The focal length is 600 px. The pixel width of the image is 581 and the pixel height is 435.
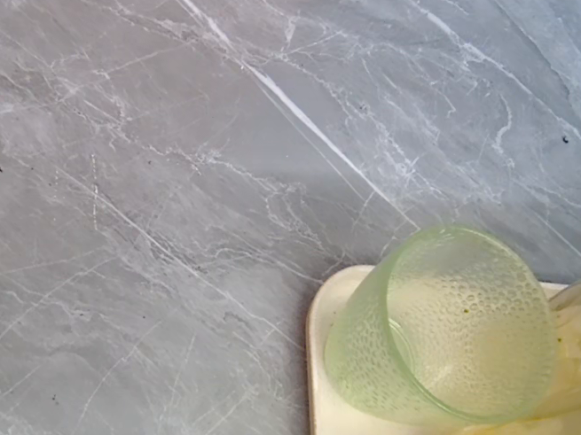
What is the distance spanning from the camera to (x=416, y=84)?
403 mm

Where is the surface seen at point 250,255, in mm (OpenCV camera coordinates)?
(-24, 19, 315)

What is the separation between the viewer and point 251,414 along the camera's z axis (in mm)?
282

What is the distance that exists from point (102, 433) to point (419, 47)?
0.984 feet

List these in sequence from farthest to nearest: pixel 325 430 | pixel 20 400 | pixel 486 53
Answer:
1. pixel 486 53
2. pixel 325 430
3. pixel 20 400

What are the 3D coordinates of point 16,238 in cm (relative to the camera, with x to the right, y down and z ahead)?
(-13.5, 0.9, 27.3)

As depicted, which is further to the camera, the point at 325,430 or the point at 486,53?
the point at 486,53

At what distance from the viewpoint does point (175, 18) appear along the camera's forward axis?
360mm

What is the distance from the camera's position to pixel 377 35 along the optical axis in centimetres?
40.8

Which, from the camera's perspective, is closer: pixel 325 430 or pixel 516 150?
pixel 325 430

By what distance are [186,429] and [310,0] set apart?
264 millimetres

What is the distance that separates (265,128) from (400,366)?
167 millimetres

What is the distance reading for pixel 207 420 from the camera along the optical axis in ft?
0.895

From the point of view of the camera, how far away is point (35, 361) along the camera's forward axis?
0.834 ft

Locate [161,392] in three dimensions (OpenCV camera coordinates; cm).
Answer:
(-6.2, 7.7, 27.0)

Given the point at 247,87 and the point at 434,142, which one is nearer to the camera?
the point at 247,87

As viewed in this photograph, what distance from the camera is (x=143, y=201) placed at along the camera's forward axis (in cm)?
30.5

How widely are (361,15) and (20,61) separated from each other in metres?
0.217

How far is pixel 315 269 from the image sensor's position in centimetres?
32.5

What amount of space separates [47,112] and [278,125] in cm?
13.0

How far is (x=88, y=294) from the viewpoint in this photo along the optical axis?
275mm

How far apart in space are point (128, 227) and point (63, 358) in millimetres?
71

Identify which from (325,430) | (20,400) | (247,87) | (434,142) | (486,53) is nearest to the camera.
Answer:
(20,400)
